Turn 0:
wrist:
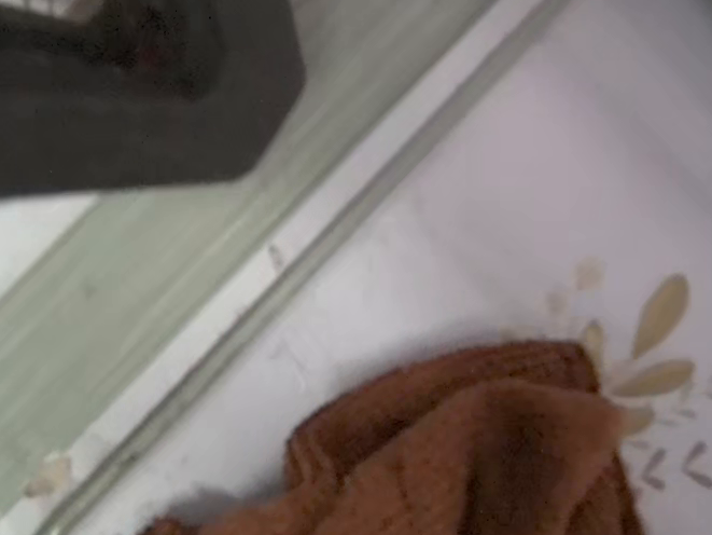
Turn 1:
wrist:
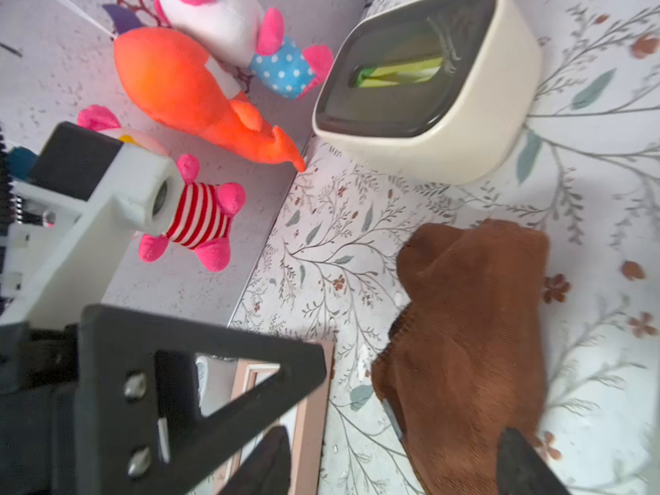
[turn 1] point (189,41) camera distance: 42.7 centimeters.
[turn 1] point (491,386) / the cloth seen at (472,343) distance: 2.1 centimeters.
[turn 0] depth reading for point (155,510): 10.5 centimeters.
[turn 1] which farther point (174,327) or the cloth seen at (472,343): The cloth seen at (472,343).
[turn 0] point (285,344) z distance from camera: 11.0 centimeters.
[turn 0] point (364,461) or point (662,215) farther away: Point (662,215).
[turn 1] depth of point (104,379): 11.5 centimeters.
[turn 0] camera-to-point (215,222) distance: 9.3 centimeters.
